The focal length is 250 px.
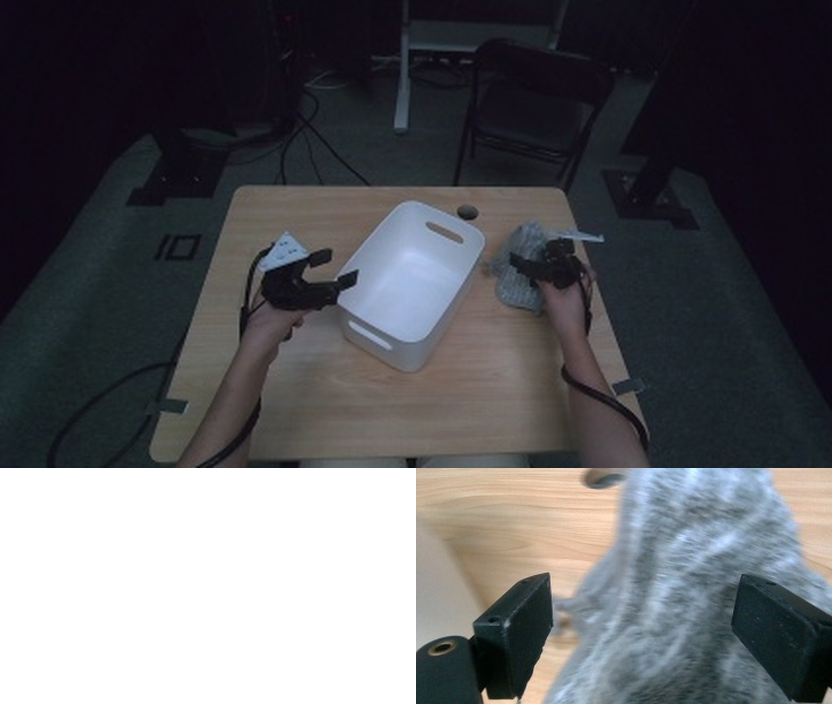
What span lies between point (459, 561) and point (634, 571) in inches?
8.24

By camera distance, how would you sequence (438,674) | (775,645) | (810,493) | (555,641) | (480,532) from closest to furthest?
(438,674) < (775,645) < (555,641) < (810,493) < (480,532)

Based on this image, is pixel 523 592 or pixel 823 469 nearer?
pixel 523 592

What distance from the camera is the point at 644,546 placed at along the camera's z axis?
9.2cm

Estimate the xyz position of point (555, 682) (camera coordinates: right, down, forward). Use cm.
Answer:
(-4.0, 5.6, 14.5)

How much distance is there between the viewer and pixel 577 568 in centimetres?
19.7

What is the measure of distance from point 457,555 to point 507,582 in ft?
0.246

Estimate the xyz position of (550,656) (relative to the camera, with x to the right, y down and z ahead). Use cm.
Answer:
(-4.8, 4.5, 16.2)

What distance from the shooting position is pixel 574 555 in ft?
0.673

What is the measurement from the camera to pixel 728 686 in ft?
0.306

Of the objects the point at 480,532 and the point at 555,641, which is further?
the point at 480,532

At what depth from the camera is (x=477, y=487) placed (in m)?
0.297

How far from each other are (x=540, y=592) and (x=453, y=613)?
152 mm

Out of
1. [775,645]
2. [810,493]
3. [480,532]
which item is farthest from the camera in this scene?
[480,532]

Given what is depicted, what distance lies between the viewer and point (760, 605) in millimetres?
82

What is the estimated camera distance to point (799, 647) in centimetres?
6.7

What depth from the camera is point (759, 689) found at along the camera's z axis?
9.2cm

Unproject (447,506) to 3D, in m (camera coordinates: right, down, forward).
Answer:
(-0.210, -0.095, 0.288)

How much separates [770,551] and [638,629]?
0.056m

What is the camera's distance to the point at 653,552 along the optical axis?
92 mm

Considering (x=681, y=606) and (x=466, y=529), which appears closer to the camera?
(x=681, y=606)

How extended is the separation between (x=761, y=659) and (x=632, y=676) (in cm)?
4.3

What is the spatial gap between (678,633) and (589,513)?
0.560 ft
